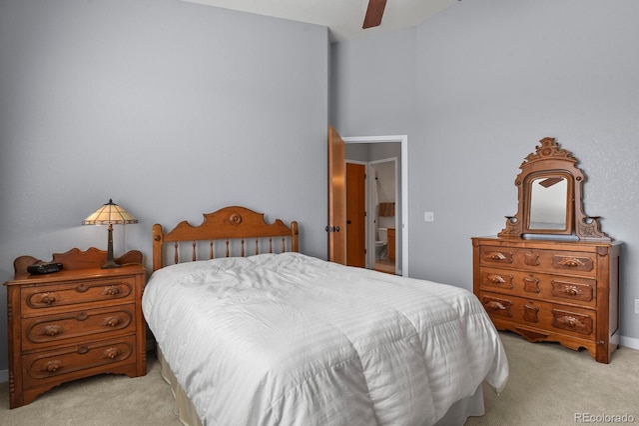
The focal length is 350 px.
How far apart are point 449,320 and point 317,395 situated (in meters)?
0.84

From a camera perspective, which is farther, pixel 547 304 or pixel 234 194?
pixel 234 194

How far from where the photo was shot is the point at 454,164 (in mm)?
4023

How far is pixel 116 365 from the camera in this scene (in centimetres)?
244

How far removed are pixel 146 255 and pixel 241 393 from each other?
7.40ft

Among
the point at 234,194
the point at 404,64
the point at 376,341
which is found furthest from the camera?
the point at 404,64

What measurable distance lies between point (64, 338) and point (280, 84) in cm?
286

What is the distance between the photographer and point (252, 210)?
354 cm

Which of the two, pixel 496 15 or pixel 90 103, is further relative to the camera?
pixel 496 15

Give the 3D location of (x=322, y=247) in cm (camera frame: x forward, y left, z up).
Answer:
(397, -4, -39)

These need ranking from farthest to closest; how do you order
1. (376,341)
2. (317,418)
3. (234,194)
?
(234,194), (376,341), (317,418)

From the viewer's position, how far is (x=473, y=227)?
3852mm

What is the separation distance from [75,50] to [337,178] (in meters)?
2.54

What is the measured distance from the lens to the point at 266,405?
1.09 meters

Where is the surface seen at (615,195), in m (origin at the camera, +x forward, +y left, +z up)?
(2.93, -2.44, 0.14)

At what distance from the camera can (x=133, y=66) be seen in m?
3.01

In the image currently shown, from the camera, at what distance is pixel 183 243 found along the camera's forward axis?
322 centimetres

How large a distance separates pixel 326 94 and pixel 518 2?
6.79ft

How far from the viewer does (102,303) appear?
2.41 metres

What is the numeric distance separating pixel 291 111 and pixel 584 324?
3.20m

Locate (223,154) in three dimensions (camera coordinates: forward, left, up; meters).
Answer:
(3.40, 0.92, 0.56)

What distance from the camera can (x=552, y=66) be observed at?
328 centimetres

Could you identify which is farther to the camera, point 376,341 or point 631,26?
point 631,26
